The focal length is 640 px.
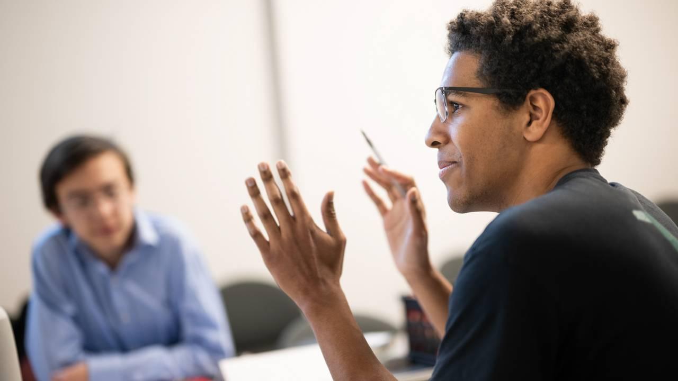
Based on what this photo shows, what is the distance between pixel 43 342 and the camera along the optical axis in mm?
2361

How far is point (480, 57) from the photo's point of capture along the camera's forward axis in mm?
1249

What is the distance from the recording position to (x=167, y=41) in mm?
3627

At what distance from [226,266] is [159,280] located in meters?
1.28

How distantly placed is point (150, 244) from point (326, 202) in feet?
4.82

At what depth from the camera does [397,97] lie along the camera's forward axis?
331 centimetres

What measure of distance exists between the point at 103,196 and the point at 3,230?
1.38 meters

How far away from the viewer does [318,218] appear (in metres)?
3.62

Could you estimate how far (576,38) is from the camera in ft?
3.92

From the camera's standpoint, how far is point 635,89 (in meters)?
3.73

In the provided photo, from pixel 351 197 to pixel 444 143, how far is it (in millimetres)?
2509

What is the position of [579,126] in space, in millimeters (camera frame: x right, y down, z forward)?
(450, -121, 1200)

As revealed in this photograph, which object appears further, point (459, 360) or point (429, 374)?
point (429, 374)

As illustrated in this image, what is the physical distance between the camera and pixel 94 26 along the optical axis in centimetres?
353

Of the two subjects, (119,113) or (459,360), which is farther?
(119,113)

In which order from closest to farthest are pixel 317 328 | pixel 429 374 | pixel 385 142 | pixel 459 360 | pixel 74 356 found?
1. pixel 459 360
2. pixel 317 328
3. pixel 429 374
4. pixel 74 356
5. pixel 385 142

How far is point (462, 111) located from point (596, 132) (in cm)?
25

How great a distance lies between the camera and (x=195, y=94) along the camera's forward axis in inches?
145

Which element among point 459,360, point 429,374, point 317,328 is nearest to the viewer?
point 459,360

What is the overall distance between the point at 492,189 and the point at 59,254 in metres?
1.92

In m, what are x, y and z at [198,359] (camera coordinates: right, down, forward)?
(-0.51, 0.62, 2.34)

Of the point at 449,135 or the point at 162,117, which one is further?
the point at 162,117

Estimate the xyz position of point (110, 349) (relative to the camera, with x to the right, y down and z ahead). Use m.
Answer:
(-0.89, 0.62, 2.49)
